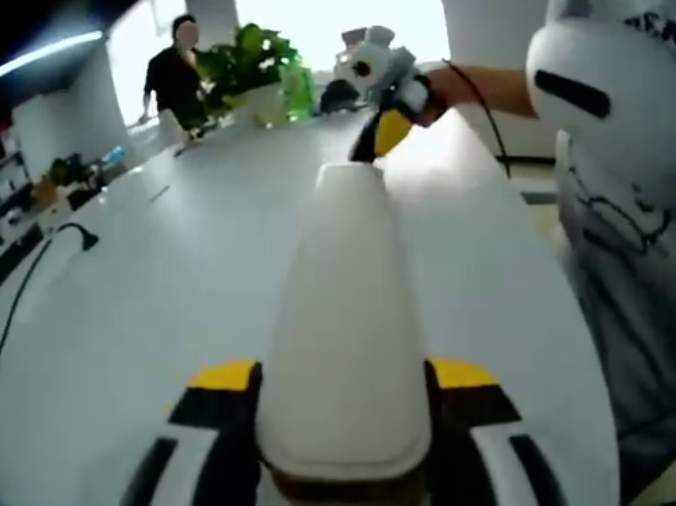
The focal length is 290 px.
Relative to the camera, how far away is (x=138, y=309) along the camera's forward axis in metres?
0.19

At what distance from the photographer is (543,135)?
1820mm

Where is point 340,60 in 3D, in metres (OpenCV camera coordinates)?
(0.009, -1.070, 1.318)

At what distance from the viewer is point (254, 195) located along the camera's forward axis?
0.34 meters

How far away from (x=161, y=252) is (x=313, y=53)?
2.45m

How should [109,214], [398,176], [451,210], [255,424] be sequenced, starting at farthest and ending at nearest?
[109,214]
[398,176]
[451,210]
[255,424]

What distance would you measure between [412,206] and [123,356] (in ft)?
0.87

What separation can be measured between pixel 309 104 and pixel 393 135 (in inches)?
24.76

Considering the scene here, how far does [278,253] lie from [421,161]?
0.698ft

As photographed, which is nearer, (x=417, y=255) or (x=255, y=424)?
(x=255, y=424)

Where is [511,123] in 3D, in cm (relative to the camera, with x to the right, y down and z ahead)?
(145.0, -106.7, 187.1)

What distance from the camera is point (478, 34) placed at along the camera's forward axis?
154.1 centimetres

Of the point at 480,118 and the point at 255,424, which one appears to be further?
the point at 480,118

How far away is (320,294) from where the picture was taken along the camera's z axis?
0.424 feet

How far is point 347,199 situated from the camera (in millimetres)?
204

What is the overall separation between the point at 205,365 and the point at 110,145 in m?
4.92

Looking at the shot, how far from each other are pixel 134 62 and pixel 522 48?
4245 mm

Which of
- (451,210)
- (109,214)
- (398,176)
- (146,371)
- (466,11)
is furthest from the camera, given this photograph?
(466,11)

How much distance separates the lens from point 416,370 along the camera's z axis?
9.6 cm

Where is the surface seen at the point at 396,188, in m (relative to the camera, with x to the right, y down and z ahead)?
(0.059, -0.065, 0.277)

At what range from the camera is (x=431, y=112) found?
314mm

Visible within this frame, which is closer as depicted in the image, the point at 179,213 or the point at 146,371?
the point at 146,371

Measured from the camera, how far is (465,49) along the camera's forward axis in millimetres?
1663
